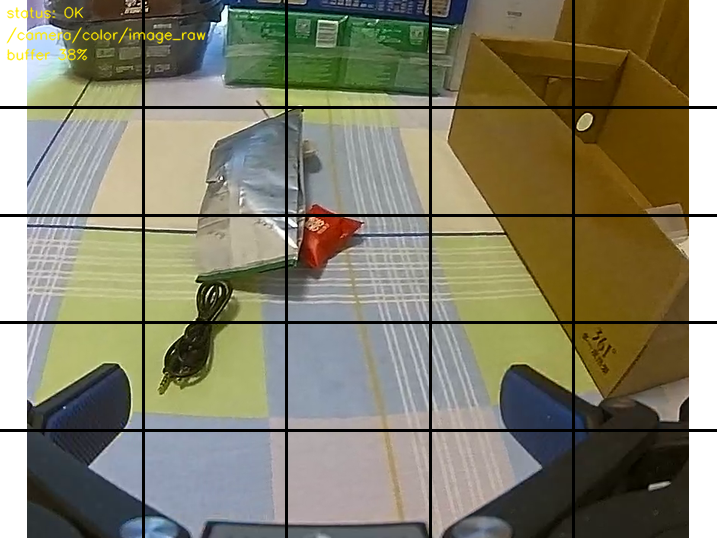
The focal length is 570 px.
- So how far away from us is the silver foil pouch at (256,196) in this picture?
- The silver foil pouch at (256,196) has a depth from the camera of 16.4 in.
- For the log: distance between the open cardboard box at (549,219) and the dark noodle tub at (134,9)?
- From the open cardboard box at (549,219) to the dark noodle tub at (134,9) it is 18.5 in.
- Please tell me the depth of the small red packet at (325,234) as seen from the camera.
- From the lens, the small red packet at (325,234) is about 17.3 in away.
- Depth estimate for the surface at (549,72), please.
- In camera coordinates, the surface at (549,72) has a depth of 21.9 in.
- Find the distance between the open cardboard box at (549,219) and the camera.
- From where the picture was taken, the open cardboard box at (549,219) is about 16.8 in away.
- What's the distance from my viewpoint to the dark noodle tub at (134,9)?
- The camera sees the dark noodle tub at (134,9) at a depth of 21.0 in.
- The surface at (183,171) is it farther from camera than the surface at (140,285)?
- yep
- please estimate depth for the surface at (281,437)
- The surface at (281,437) appears at a camera distance of 12.8 in.
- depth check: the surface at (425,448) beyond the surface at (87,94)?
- nope
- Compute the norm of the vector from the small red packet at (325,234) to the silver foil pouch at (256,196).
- The vector from the small red packet at (325,234) to the silver foil pouch at (256,196) has a length of 2.4 in.
